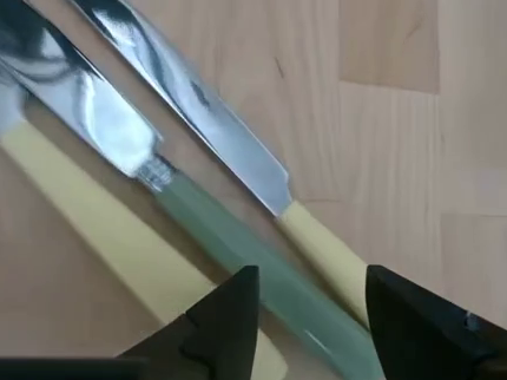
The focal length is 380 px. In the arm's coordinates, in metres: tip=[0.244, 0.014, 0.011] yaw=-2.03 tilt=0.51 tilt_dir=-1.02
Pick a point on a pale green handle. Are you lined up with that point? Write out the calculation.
Pale green handle: at (270, 275)
Spot straight below the gripper: (292, 274)
Offset right in the image ≈ -0.008 m
Offset up in the image ≈ 0.000 m
Image right, in the arm's axes = (cos(yaw), sin(yaw)) = (cos(-2.03), sin(-2.03)) = (-0.443, -0.896)
Image up, in the arm's axes = (-sin(yaw), cos(yaw)) = (0.896, -0.443)
Move = offset right × image right + offset up × image up = -0.008 × (-0.443, -0.896) + 0.000 × (0.896, -0.443) = (0.004, 0.007) m
Goal = tip + move = (0.244, 0.014) + (0.004, 0.007) = (0.248, 0.021) m
Length of the move = √(0.004² + 0.007²) = 0.008 m
Lined up (within 0.02 m)? 0.008 < 0.02, so yes
